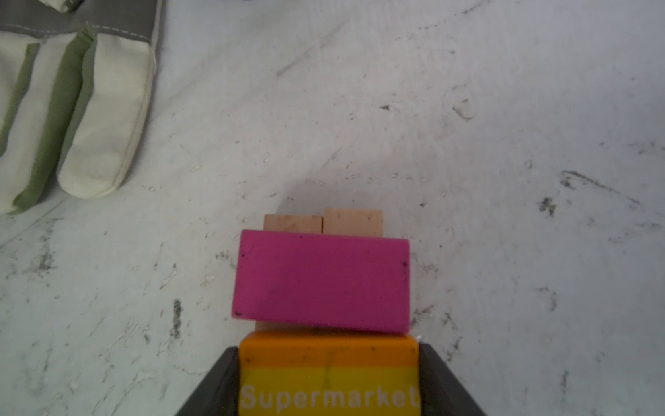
[request] Measured from the camera, is pixel <265, 292> farther than pixel <86, 120>? Return JSON.
[reply] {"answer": false}
[request] What is the depth value of the magenta block at <320, 281>, in m? Return JSON.
[reply] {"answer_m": 0.094}
[request] Please verify whether the lens is less than 0.1 meters from pixel <323, 88>. Return JSON.
[reply] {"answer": false}
